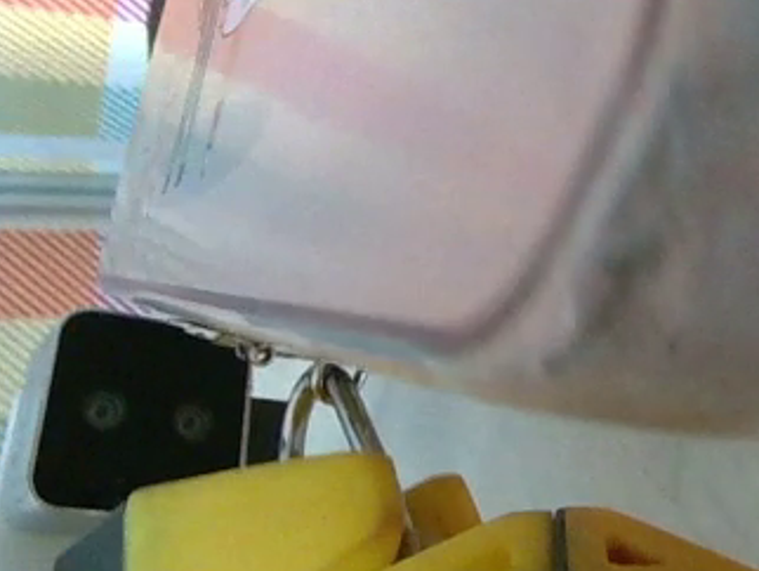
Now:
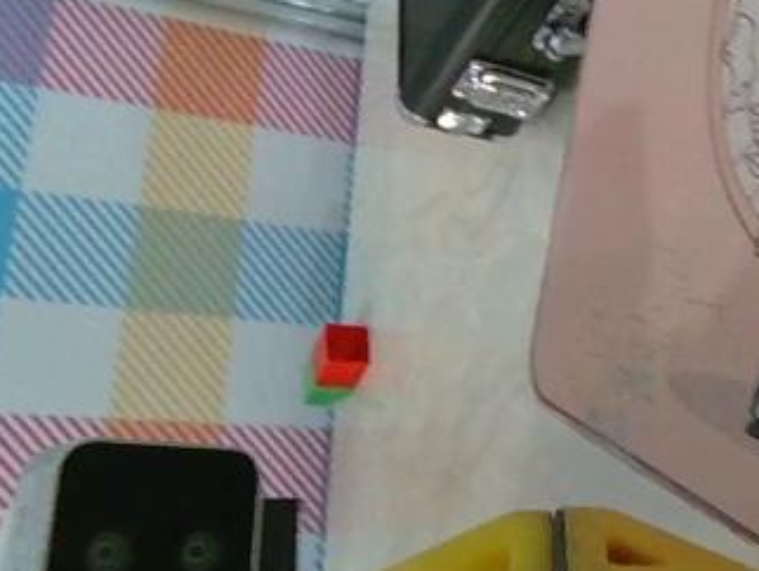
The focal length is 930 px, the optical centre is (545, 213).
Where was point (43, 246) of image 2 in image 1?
out of view
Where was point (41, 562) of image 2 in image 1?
moved
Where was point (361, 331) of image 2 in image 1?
hidden
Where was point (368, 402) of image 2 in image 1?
hidden
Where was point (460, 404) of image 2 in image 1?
hidden
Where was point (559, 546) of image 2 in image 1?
on the gripper
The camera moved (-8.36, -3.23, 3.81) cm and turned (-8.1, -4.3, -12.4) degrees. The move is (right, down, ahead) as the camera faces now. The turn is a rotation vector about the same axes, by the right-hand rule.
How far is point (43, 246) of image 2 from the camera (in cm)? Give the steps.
Same point in image 1: out of view, so can't triangulate
Depth by eye ≈ 73.6 cm
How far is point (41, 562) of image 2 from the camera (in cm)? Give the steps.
Same point in image 1: it moved, so can't triangulate
Depth by eye ≈ 16.8 cm
